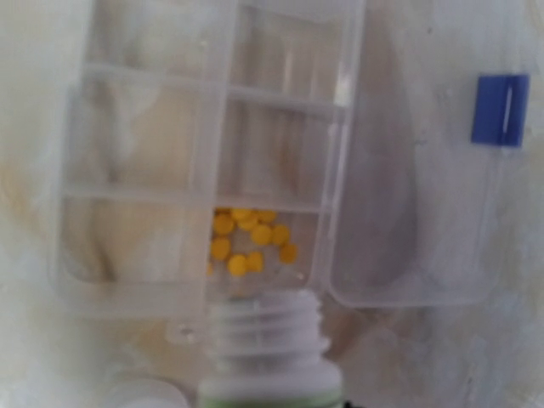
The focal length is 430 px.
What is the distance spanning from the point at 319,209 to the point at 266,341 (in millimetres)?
56

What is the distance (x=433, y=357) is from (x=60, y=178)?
0.471 feet

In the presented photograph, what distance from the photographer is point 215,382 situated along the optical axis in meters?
0.074

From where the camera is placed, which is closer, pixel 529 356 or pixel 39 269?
pixel 39 269

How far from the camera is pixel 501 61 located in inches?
5.77

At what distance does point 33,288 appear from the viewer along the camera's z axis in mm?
95

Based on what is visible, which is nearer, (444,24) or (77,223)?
(77,223)

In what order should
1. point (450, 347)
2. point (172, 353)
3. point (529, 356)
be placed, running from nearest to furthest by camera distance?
point (172, 353)
point (450, 347)
point (529, 356)

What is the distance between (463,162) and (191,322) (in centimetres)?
10.6

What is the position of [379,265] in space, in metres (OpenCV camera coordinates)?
(0.036, 0.020, 0.137)

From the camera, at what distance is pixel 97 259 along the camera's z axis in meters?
0.100

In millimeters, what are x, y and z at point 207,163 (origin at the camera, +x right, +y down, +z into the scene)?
(-15, -10, 108)

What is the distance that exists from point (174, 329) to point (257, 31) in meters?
0.081

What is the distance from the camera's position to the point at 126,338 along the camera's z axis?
0.349 feet

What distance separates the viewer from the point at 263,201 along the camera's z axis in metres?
0.115

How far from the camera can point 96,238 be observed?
10.0cm

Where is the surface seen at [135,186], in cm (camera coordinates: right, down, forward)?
(-3.2, -0.4, 10.2)

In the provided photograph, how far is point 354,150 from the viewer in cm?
12.5

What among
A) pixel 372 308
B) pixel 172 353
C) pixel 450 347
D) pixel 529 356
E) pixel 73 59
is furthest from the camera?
pixel 529 356

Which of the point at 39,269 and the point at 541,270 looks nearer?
the point at 39,269

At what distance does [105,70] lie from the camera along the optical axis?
0.094m

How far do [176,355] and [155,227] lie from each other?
36mm

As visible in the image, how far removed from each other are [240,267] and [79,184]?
0.153 feet
